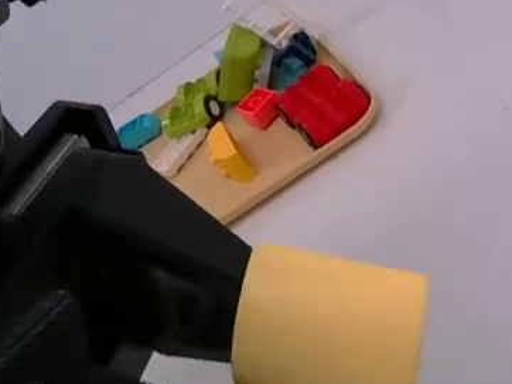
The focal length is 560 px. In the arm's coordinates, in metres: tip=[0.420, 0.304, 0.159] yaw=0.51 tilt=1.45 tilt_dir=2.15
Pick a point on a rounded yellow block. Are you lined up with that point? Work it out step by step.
Rounded yellow block: pixel (331, 329)
Where the gripper would land if lowered vertically: (306, 325)
Gap right in the image ≈ 0.004 m
Gap up in the image ≈ 0.000 m
Image right, in the arm's axes = (cos(yaw), sin(yaw)) = (cos(0.51), sin(0.51)) = (0.873, 0.488)
Image up, in the arm's axes = (-sin(yaw), cos(yaw)) = (-0.488, 0.873)
Move = gap right · image right + gap up · image up = 0.004 · (0.873, 0.488) + 0.000 · (-0.488, 0.873) = (0.003, 0.002) m
Goal = tip + move = (0.420, 0.304) + (0.003, 0.002) = (0.423, 0.306) m
Distance to move = √(0.003² + 0.002²) = 0.004 m
Lined up (within 0.02 m)? 0.004 < 0.02, so yes
